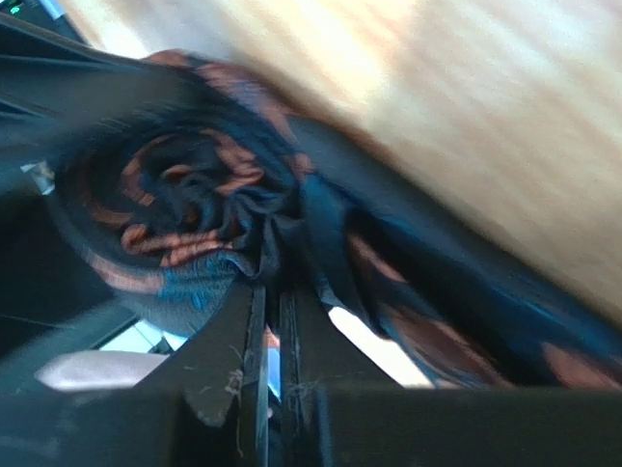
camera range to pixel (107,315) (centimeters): 18.5
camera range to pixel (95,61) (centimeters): 15.3
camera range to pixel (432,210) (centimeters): 10.2
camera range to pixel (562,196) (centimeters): 7.5
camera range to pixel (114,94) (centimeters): 14.6
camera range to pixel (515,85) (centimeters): 6.9
